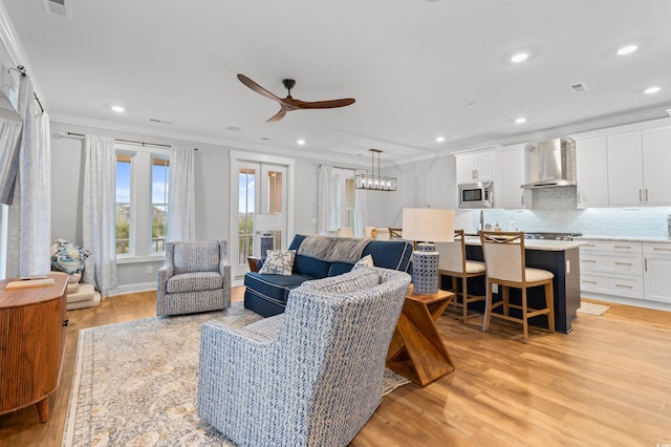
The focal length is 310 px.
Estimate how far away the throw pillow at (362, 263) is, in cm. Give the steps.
Opposite edges: (351, 269), (374, 266)
True size ≈ 20.1 cm
Apparent size = √((374 − 351)² + (269 − 266)²) = 23 px
Depth = focal length × true size ÷ apparent size = 310 × 20.1 ÷ 23 = 270.9 cm
